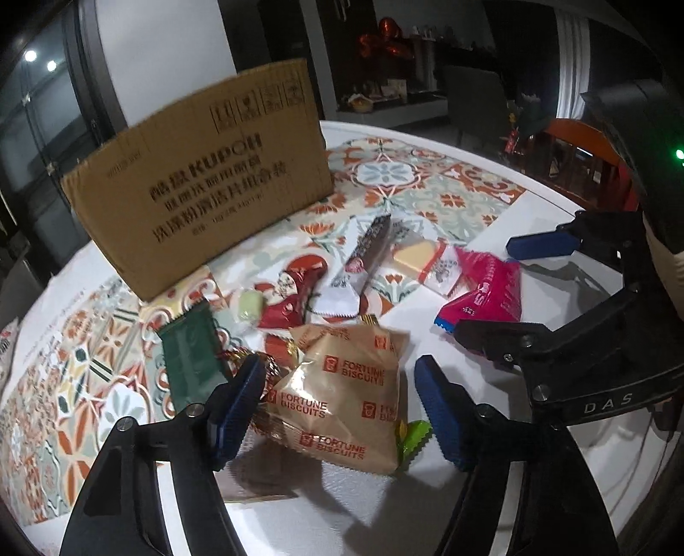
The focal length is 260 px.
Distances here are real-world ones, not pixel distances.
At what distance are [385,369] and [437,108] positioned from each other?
3.094 m

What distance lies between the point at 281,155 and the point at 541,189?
0.301 metres

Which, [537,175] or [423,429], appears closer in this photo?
[423,429]

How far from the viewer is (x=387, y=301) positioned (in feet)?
0.564

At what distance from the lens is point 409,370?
0.455 feet

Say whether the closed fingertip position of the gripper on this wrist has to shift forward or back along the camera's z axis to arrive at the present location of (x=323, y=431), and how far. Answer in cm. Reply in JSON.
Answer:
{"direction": "back", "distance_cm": 3.7}

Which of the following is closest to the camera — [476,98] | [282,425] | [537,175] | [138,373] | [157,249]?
[282,425]

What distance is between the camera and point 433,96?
2200 mm

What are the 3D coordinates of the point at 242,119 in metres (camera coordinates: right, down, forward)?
(-0.076, -0.136, 0.166)

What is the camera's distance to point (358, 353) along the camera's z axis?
0.112 m

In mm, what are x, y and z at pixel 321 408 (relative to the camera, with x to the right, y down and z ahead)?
(-7, 47, 97)

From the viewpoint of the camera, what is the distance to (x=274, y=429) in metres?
0.097

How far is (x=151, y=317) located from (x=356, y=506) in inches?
8.86

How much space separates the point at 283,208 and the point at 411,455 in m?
0.231

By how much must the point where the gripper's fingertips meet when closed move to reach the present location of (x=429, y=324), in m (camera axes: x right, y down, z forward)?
(0.056, -0.014, 0.025)

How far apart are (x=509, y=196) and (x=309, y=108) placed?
0.227m

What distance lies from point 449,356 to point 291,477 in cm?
10.9

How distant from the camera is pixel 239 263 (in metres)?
0.224

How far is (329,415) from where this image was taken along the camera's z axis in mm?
96

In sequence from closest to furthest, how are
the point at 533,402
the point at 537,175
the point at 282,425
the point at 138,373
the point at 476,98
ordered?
the point at 533,402
the point at 282,425
the point at 138,373
the point at 537,175
the point at 476,98

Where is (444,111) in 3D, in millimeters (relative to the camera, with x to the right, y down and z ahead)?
(1191, -2028, 2290)

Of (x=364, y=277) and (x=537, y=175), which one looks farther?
(x=537, y=175)

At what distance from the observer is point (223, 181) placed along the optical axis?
0.628 ft

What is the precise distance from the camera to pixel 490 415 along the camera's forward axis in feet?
0.220

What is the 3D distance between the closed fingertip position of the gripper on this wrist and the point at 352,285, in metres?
0.052

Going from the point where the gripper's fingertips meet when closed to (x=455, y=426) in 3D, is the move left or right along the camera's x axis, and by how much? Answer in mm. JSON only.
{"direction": "right", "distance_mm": 35}

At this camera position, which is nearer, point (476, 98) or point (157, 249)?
point (157, 249)
